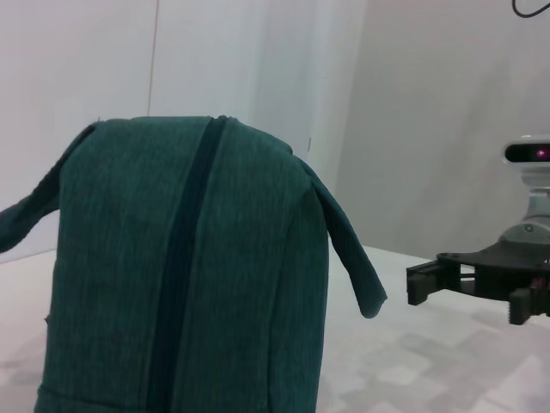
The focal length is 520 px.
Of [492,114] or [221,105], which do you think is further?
[492,114]

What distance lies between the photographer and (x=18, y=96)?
0.536 m

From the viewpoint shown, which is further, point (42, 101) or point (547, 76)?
point (547, 76)

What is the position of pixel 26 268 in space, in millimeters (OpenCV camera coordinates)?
(-256, 62, 555)

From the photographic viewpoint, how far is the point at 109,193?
0.775 feet

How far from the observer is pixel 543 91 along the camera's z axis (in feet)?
4.762

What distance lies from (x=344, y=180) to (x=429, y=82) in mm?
374

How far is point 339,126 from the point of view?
5.051 ft

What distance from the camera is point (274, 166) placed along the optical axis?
0.827 feet

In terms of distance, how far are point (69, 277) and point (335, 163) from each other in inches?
54.90

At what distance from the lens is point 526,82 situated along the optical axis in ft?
4.786

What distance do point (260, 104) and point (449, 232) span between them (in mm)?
805

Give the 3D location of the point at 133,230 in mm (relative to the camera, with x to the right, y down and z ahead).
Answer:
(-60, 9, 232)

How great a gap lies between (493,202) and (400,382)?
1.209m

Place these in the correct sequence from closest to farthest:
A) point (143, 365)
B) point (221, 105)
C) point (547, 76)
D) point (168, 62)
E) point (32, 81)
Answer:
point (143, 365), point (32, 81), point (168, 62), point (221, 105), point (547, 76)

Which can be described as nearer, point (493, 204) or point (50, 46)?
point (50, 46)

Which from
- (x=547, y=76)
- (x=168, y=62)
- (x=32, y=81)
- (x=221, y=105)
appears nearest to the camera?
(x=32, y=81)

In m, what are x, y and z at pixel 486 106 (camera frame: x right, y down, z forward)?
(0.612, -0.291, 1.492)

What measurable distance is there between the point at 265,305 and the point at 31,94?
430 millimetres

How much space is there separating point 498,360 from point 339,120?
1085mm

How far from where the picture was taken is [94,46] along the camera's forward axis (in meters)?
0.615

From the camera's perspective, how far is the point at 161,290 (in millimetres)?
230

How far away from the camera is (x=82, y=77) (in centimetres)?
61.0
